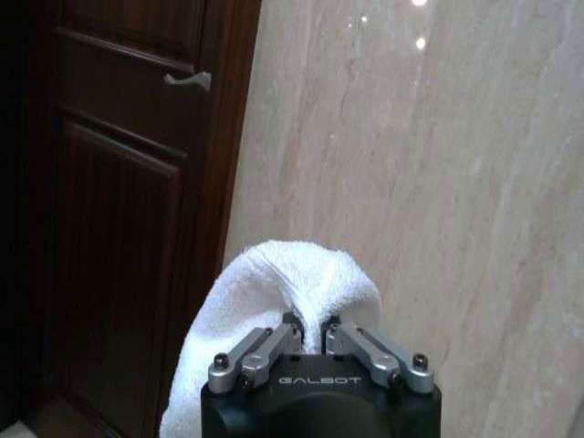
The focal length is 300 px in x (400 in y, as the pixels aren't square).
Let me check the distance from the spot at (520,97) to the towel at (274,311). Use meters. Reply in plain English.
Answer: Roughly 0.351 meters.
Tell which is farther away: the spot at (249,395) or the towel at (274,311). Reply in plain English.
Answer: I think the towel at (274,311).
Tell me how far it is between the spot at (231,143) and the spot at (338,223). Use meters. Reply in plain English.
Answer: Just about 0.192 meters.
